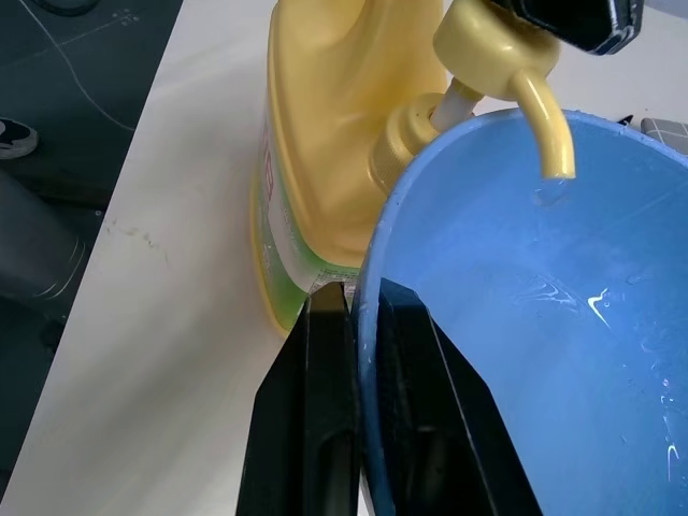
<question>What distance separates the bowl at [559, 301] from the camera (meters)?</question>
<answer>About 0.148 m from the camera.</answer>
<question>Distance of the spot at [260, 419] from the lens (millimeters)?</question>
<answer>Approximately 61 mm.</answer>
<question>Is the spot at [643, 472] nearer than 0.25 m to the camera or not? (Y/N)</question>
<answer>Y</answer>
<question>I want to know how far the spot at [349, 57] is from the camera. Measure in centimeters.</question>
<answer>16.5 cm.</answer>
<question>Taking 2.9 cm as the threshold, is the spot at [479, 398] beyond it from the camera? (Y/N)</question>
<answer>Y</answer>
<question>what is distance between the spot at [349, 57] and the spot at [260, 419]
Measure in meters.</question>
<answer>About 0.146 m.</answer>
